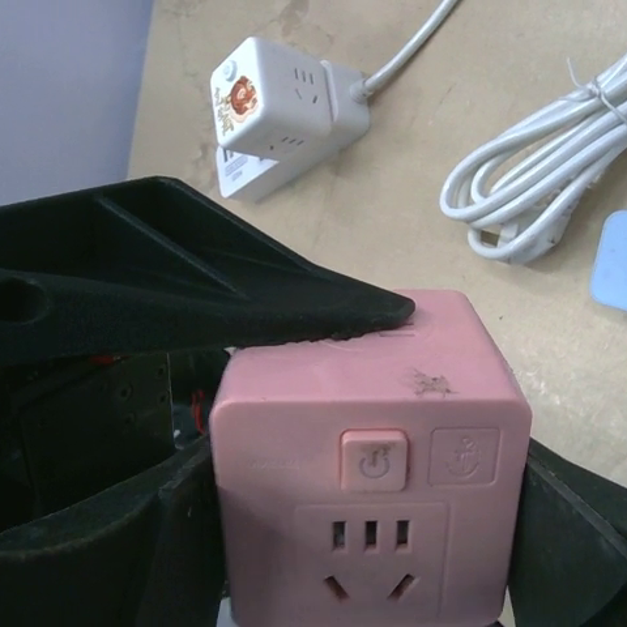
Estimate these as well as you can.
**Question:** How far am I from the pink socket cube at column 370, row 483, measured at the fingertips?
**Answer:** 5.3 centimetres

